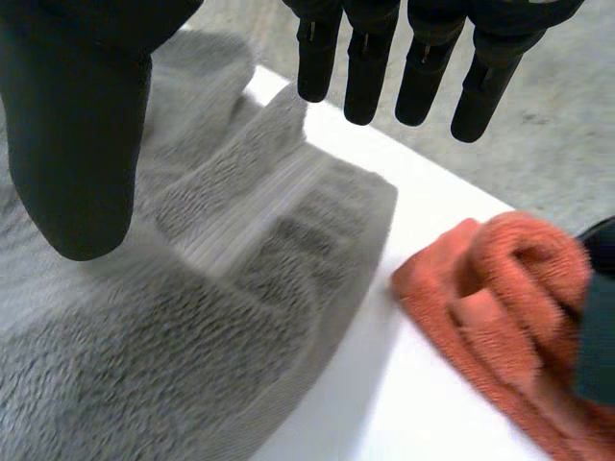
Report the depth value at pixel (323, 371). It's about 170 millimeters away.
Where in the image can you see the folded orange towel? (500, 288)
